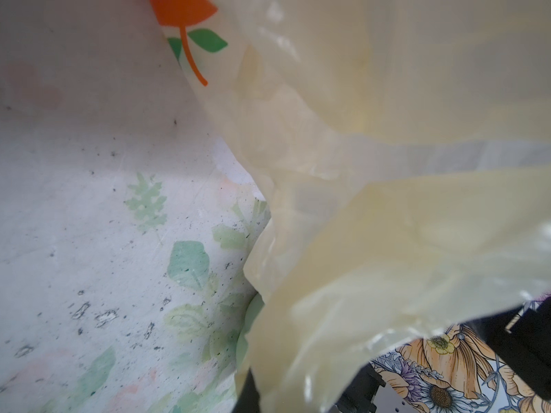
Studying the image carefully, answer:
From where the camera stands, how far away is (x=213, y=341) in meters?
0.239

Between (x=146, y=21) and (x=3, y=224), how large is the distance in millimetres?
102

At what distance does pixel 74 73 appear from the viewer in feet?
0.313

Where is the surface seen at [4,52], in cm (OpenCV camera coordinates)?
(-9.5, -5.1, 8.1)

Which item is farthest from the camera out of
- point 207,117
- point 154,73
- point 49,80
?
point 207,117

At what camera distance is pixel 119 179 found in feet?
0.403

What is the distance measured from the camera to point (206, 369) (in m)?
0.245

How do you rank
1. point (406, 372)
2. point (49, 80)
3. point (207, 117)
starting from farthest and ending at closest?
1. point (406, 372)
2. point (207, 117)
3. point (49, 80)

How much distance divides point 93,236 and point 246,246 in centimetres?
12.3

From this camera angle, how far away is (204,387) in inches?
9.98

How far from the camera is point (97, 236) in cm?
12.4

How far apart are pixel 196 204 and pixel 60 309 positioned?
8.7 centimetres

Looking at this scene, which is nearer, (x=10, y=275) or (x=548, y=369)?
(x=10, y=275)

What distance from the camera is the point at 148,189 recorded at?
0.136 m

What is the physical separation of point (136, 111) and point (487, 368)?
89.9 centimetres

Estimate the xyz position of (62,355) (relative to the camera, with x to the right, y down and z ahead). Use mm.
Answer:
(-118, 77, 133)

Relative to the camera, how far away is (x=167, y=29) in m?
0.113

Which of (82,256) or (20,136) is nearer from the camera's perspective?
(20,136)

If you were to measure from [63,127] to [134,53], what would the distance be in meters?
0.044

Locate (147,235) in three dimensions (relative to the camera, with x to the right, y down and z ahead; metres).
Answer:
(-0.079, 0.016, 0.145)

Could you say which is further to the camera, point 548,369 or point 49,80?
point 548,369

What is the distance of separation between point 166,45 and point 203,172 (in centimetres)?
7.0

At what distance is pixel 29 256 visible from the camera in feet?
0.350
